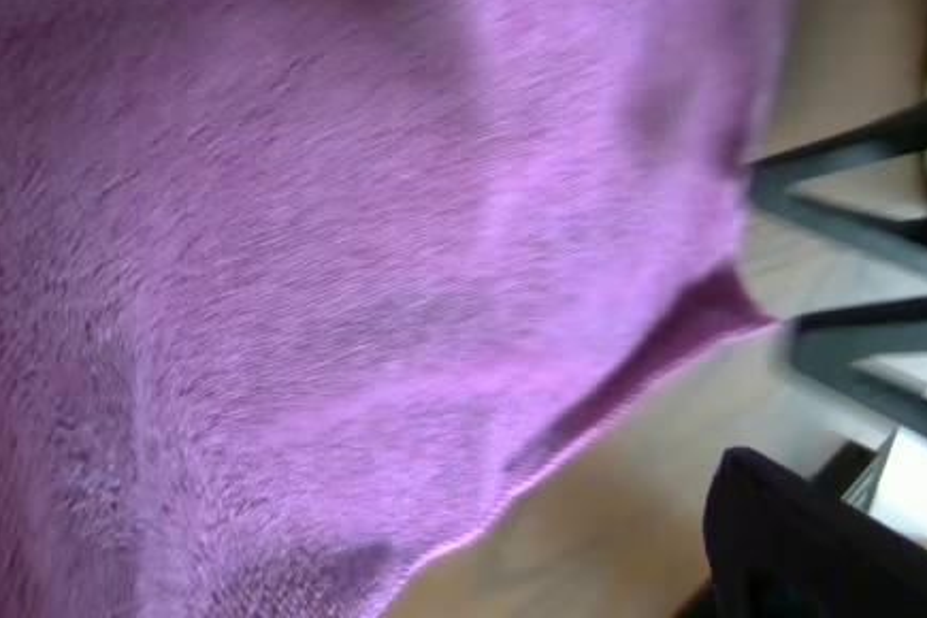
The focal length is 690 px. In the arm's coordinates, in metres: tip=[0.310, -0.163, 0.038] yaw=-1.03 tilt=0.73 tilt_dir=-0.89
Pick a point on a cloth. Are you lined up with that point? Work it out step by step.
Cloth: at (229, 141)
Going straight down, the gripper lands at: (214, 341)
Offset right in the picture ≈ 0.006 m
Offset up in the picture ≈ 0.039 m
Picture right, in the arm's axes = (cos(yaw), sin(yaw)) = (cos(-1.03), sin(-1.03)) = (0.515, -0.857)
Picture up, in the arm's axes = (-sin(yaw), cos(yaw)) = (0.857, 0.515)
Move = offset right × picture right + offset up × picture up = 0.006 × (0.515, -0.857) + 0.039 × (0.857, 0.515) = (0.037, 0.015) m
Goal = tip + move = (0.310, -0.163) + (0.037, 0.015) = (0.347, -0.148) m
Distance to move = √(0.037² + 0.015²) = 0.040 m
Lined up (within 0.02 m)? 0.040 ≥ 0.02, so no
